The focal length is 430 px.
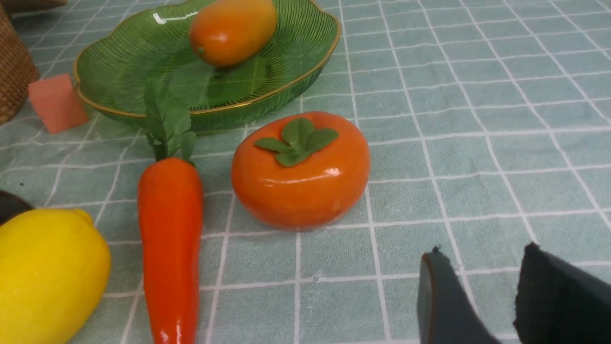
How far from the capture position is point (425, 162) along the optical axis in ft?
1.039

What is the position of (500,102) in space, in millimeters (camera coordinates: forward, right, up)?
(362, 155, 64)

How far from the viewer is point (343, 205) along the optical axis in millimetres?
258

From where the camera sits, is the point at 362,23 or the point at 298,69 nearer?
the point at 298,69

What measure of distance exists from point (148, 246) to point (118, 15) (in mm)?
471

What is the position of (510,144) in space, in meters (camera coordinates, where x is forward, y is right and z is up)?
(0.323, 0.145, 0.026)

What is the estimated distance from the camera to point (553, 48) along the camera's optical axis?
1.371 ft

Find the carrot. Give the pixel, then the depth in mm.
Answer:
[169,238], 245 mm

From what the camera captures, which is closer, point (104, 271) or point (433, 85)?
point (104, 271)

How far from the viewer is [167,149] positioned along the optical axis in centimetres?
30.4

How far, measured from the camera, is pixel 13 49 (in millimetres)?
434

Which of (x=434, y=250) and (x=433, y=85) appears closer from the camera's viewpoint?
(x=434, y=250)

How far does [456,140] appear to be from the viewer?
1.090ft

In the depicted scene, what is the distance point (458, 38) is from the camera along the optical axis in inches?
17.77

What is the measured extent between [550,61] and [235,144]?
29.8 cm

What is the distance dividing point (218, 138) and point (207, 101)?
0.220 feet

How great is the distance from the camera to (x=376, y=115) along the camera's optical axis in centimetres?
36.6

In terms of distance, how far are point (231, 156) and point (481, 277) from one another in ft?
0.657
